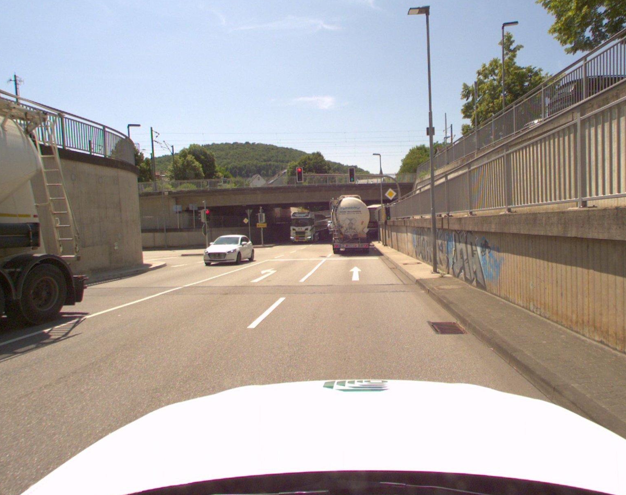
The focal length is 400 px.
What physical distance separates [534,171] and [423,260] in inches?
424

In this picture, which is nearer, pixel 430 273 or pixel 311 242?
pixel 430 273

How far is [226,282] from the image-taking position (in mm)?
12921

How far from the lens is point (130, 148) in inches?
795

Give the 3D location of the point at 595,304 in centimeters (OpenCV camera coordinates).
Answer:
(333, 66, 439)

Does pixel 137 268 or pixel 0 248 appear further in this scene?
pixel 137 268

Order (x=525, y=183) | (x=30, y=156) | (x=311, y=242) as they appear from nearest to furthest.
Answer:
(x=525, y=183), (x=30, y=156), (x=311, y=242)

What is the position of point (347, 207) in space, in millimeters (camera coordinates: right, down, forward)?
(2319, -2485, 24856)

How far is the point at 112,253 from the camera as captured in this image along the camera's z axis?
56.3ft

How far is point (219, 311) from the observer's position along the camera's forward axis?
8267mm

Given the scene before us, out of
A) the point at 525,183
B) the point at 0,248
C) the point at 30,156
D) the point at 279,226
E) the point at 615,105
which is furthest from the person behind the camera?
the point at 279,226

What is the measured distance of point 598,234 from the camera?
4.06 meters

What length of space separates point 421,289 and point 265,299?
154 inches

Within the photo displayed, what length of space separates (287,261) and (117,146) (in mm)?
9484

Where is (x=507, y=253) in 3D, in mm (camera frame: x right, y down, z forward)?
(3600, 110, 6997)

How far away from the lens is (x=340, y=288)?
10.9m

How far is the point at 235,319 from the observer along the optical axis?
24.1 feet

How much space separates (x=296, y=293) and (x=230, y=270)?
25.4ft

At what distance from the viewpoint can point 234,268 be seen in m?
18.0

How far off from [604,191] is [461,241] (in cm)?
585

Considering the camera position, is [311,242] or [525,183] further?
[311,242]

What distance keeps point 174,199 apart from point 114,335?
4292 cm

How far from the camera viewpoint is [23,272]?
23.6ft
